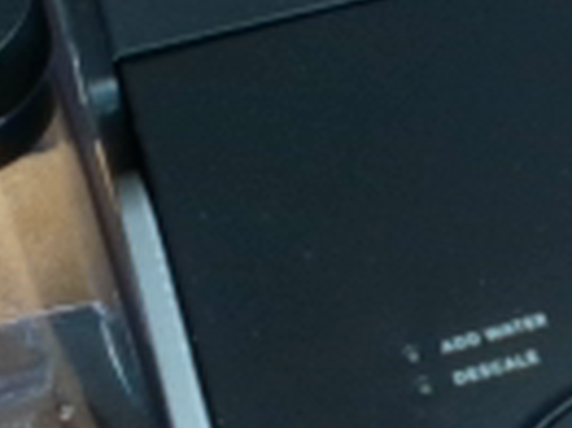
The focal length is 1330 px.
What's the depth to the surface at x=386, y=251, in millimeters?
about 188 millimeters
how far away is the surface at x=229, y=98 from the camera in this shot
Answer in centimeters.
about 20.4 centimeters
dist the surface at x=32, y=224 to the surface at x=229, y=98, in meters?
about 0.069 meters
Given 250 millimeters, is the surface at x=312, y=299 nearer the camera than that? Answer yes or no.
yes
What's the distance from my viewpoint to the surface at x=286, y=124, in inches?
about 7.9 inches
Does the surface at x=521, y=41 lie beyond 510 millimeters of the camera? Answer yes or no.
no
